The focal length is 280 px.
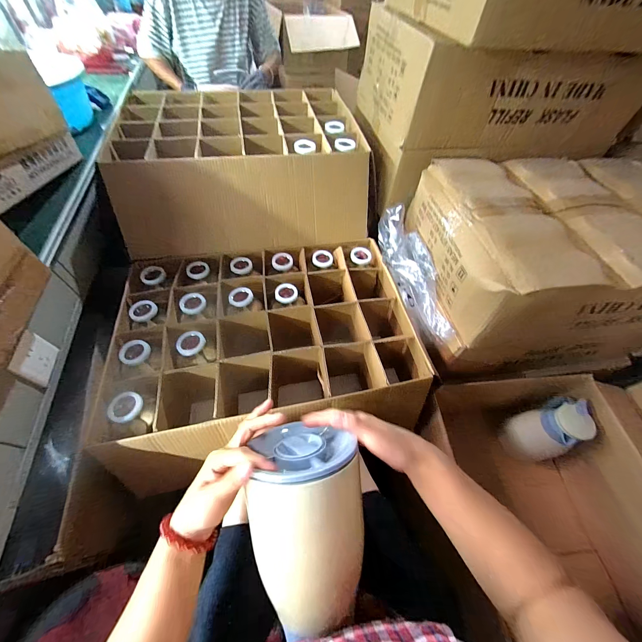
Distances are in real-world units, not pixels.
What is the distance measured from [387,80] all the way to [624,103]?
62.0 centimetres

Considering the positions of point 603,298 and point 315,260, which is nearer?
point 603,298

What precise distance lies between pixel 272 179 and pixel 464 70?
19.11 inches

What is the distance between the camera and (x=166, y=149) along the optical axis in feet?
2.39

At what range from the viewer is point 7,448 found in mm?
442

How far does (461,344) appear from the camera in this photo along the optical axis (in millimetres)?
665

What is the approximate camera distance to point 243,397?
770mm

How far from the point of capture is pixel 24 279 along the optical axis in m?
0.45

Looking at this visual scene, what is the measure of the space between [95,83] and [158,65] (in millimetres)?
259

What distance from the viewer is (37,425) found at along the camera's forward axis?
19.83 inches

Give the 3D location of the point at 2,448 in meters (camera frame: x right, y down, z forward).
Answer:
(-0.488, 0.195, 0.434)

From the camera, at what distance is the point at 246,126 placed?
80.0 cm

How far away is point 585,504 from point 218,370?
109.8 centimetres

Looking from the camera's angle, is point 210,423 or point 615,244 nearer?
point 210,423

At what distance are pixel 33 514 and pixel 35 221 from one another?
631 mm

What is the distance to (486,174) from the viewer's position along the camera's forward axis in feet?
2.29

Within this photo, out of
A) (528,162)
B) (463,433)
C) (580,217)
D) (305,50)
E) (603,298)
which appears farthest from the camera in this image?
(305,50)

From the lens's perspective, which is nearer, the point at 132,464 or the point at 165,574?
the point at 165,574

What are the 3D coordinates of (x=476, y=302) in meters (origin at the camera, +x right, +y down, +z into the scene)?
(0.320, -0.039, 0.583)

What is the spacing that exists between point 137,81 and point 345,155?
39.38 inches

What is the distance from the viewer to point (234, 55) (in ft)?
3.65

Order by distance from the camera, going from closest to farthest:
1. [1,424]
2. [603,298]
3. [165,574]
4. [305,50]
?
[165,574], [1,424], [603,298], [305,50]

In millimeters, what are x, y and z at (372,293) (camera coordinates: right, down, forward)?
(156, -82, 857)
